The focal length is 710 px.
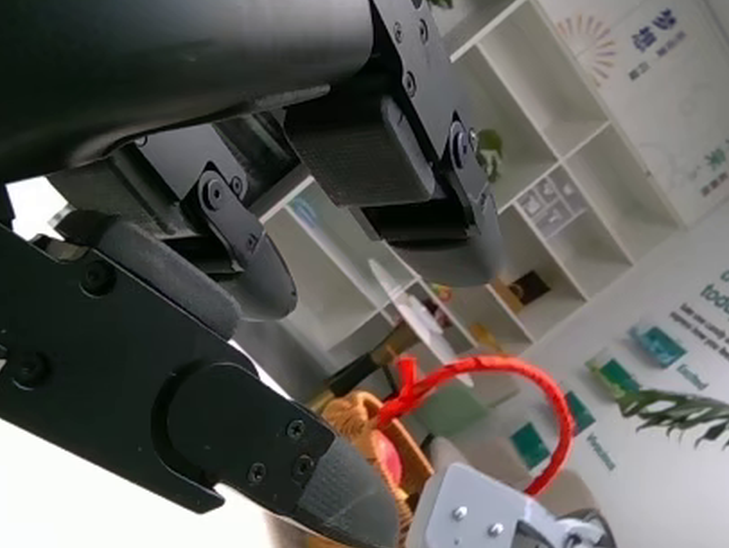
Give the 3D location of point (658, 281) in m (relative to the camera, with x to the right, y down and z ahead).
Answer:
(1.564, 0.038, 3.792)

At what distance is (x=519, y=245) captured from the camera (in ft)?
13.88

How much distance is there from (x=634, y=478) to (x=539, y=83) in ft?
6.79

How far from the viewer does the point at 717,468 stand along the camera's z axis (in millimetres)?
2808

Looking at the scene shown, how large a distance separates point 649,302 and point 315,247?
1797mm

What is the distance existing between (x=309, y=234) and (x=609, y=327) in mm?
1683

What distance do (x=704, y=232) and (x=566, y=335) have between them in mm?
917

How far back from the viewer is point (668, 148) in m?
3.79

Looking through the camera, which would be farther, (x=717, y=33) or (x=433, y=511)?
(x=717, y=33)

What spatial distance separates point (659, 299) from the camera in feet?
12.16

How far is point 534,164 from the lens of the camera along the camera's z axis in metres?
3.93

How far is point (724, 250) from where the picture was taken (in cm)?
362.0

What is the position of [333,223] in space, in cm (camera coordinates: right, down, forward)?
(-17.0, -27.3, 385.3)

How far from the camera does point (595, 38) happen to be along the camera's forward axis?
11.602 ft

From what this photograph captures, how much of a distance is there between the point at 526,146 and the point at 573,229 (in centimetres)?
56.4

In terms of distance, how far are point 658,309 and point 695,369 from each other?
495 mm

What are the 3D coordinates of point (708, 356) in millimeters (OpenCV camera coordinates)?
(1560, 375, 3226)

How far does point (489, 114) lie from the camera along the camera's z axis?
399.0 centimetres

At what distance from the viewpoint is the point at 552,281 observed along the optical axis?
4.28 meters
